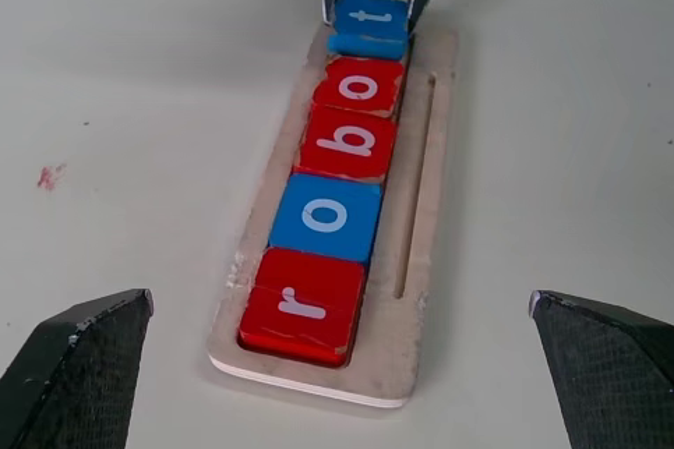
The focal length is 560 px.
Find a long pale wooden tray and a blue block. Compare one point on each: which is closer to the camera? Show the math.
Long pale wooden tray: at (378, 377), depth: about 15.0 cm
Blue block: at (325, 216), depth: about 17.4 cm
Compare the depths: 15.0 < 17.4
Closer: long pale wooden tray
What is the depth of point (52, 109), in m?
0.219
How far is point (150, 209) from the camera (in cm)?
19.1
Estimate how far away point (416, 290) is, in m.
0.165
